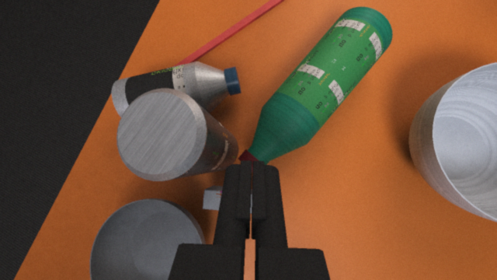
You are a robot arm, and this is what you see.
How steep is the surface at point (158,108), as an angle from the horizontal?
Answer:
About 0°
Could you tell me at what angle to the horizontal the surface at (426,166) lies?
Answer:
About 83°
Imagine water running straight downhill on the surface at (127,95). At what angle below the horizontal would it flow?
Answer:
About 8°
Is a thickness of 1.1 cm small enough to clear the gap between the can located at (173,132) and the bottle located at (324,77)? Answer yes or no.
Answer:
No
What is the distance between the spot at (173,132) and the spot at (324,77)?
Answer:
About 14.1 cm
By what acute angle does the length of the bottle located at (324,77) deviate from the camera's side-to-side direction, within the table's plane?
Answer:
About 49°
